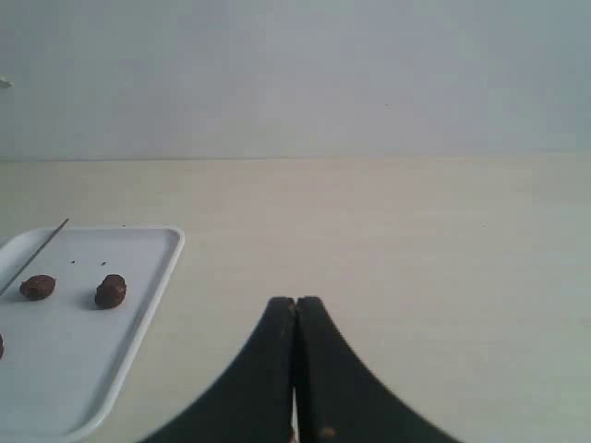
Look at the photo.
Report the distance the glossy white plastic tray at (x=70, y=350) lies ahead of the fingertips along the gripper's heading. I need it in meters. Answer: 0.208 meters
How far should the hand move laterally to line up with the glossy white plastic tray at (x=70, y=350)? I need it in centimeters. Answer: left by 17.8 centimeters
